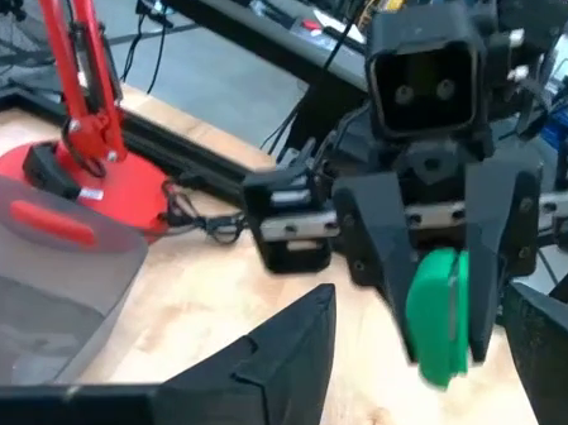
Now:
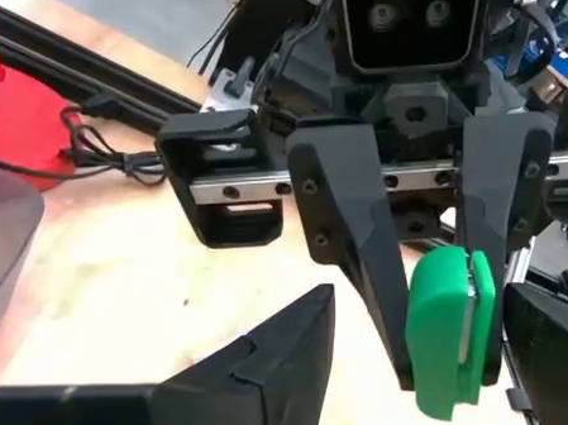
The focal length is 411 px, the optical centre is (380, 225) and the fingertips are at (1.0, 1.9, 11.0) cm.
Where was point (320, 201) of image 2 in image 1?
[356, 232]
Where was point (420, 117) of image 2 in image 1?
[435, 166]
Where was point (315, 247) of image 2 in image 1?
[355, 271]
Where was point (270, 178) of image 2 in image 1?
[320, 219]
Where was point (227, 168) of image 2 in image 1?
[288, 212]
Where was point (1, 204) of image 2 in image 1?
[118, 254]
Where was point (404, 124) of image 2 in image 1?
[422, 172]
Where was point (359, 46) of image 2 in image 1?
[389, 116]
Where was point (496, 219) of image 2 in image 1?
[490, 239]
